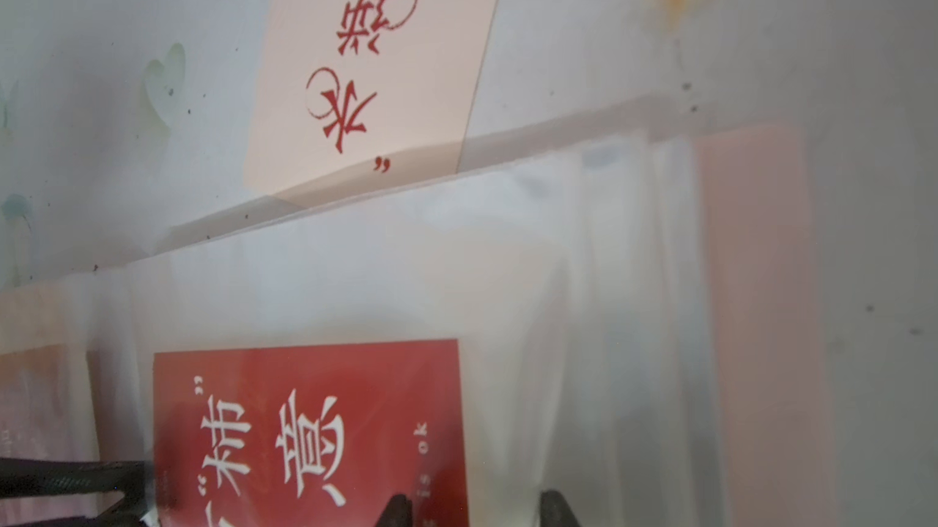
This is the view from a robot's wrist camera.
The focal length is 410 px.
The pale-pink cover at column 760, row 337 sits 7 cm from the gripper's fingertips.
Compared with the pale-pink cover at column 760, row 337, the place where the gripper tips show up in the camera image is lower.
